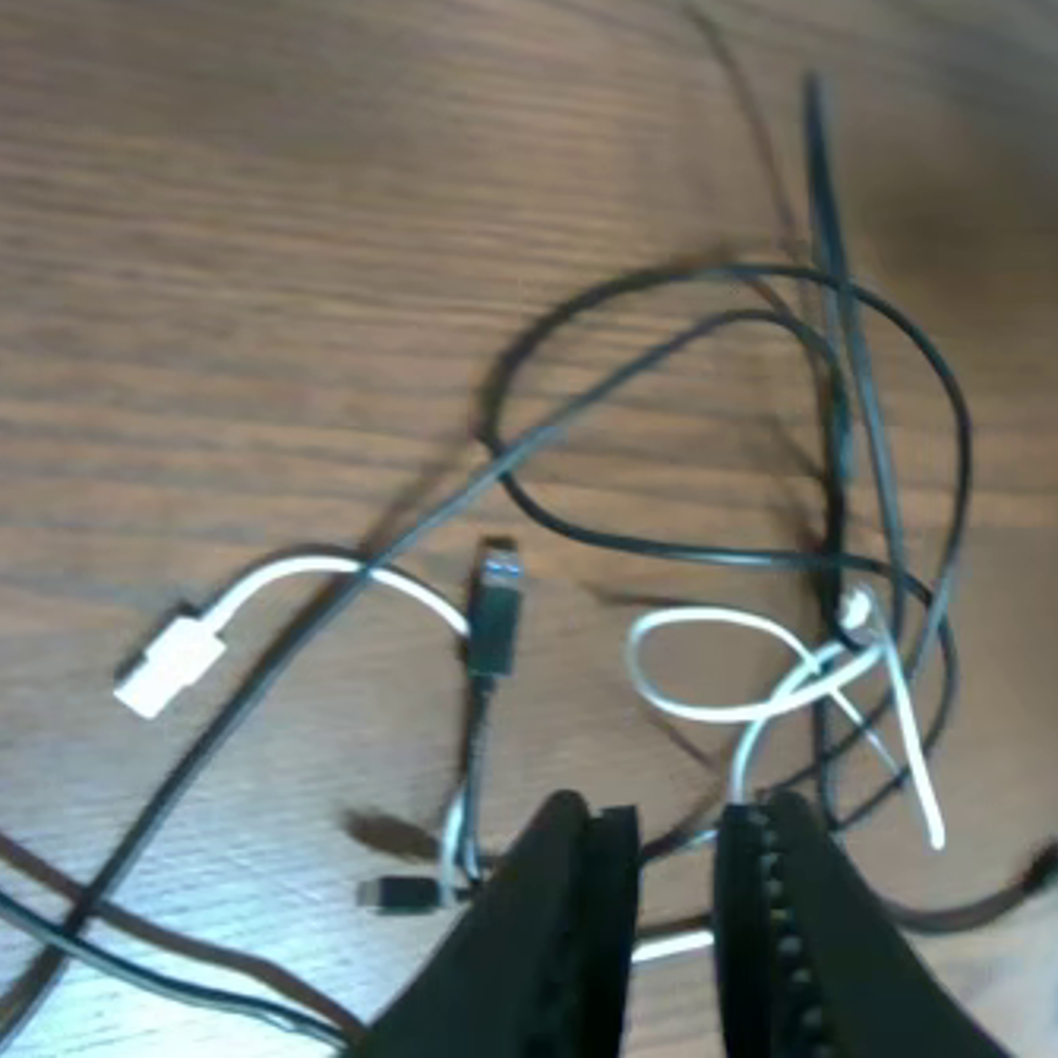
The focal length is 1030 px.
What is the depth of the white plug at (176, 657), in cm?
26.2
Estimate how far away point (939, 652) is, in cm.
42.8
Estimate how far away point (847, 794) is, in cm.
40.0
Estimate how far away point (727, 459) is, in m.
0.379
